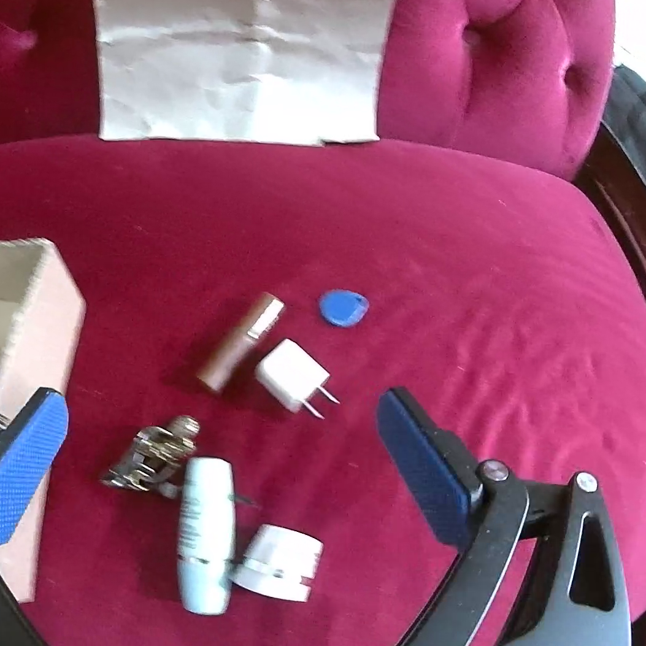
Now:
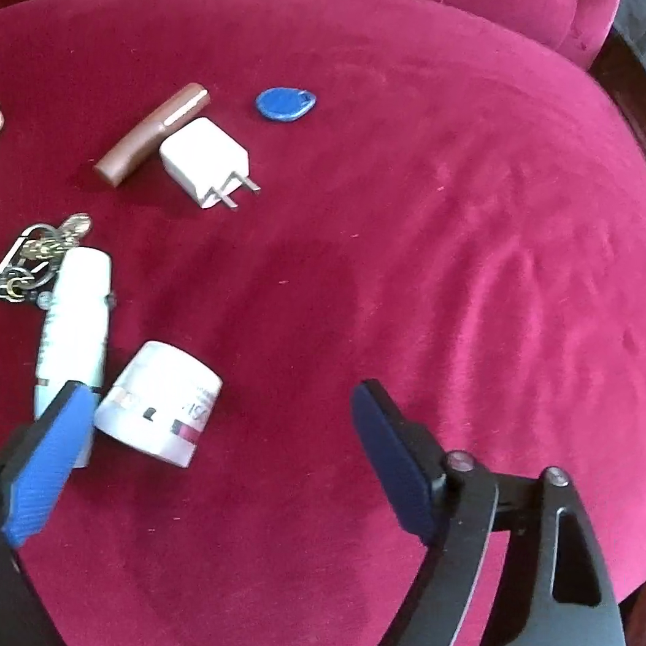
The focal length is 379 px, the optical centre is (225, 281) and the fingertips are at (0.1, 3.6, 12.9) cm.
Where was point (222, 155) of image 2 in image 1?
[307, 374]
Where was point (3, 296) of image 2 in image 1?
[127, 486]
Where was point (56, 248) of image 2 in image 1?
[175, 449]
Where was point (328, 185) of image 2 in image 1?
[382, 380]
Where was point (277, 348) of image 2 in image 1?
[354, 513]
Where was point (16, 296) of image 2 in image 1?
[141, 487]
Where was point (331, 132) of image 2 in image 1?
[381, 330]
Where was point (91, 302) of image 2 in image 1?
[219, 500]
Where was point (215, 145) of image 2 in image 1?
[302, 366]
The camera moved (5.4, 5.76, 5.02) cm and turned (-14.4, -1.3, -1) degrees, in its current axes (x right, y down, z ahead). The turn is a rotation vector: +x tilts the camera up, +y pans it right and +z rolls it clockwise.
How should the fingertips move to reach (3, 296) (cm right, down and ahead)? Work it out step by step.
Match in image 1: (127, 486)
Lens distortion: too large to triangulate
Estimated depth: about 16.1 cm
Right of the camera: about -10.8 cm
Down from the camera: about 0.7 cm
From the fingertips = (right, down, depth) - fingertips = (-10.8, 0.7, 16.1) - (0.1, 3.6, 12.9) = (-10.9, -2.9, 3.2) cm
Between the fingers? no
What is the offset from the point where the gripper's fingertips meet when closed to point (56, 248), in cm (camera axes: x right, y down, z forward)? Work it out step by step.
Match in image 1: (175, 449)
Lens distortion: too large to triangulate
Estimated depth: about 16.4 cm
Right of the camera: about -7.9 cm
Down from the camera: about -1.5 cm
From the fingertips = (right, down, depth) - fingertips = (-7.9, -1.5, 16.4) - (0.1, 3.6, 12.9) = (-8.0, -5.1, 3.5) cm
Between the fingers? no
